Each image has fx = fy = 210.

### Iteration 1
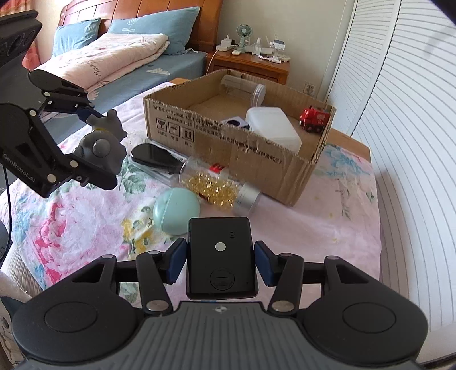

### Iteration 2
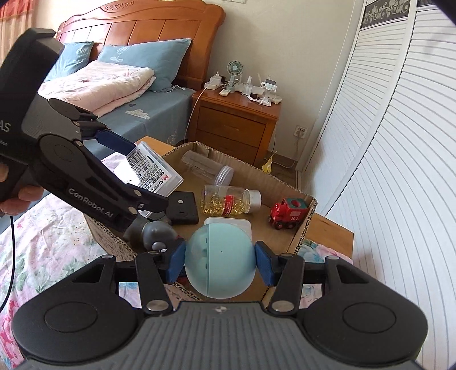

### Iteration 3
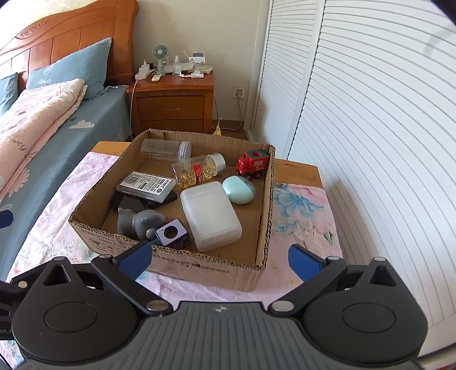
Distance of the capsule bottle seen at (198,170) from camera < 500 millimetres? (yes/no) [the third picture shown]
yes
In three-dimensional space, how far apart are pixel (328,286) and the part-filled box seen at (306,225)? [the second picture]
229 millimetres
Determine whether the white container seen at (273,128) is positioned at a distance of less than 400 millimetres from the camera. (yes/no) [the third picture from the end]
yes
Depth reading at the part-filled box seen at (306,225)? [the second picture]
282 millimetres
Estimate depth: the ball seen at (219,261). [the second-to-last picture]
116 millimetres
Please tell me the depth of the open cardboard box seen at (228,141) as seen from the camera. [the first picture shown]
249 millimetres
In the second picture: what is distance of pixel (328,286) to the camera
68 millimetres
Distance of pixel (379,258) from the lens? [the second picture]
367 millimetres
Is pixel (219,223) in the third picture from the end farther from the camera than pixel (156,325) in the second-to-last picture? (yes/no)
yes
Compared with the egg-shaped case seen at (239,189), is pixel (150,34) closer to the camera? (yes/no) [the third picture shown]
no
